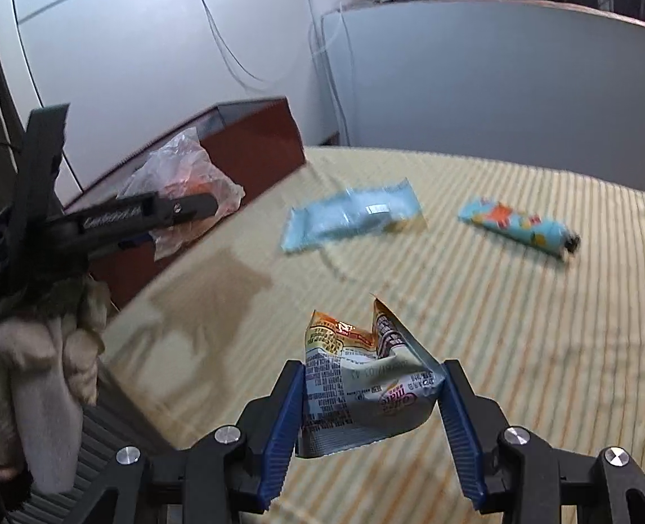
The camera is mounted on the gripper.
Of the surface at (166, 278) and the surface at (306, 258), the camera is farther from the surface at (166, 278).
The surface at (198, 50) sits 50.9 centimetres from the camera.
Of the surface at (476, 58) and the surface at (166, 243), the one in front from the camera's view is the surface at (166, 243).
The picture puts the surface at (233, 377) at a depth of 23.1 centimetres.
